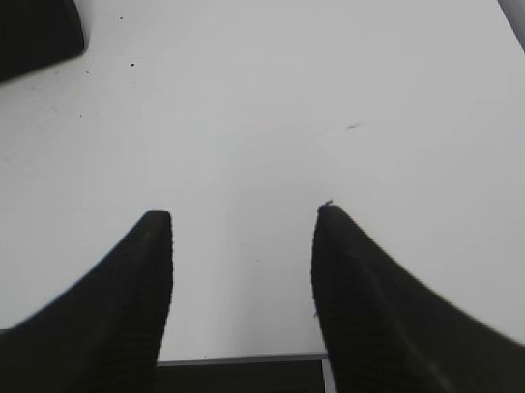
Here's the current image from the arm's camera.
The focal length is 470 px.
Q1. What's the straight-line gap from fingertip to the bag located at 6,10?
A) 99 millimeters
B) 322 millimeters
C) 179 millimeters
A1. B

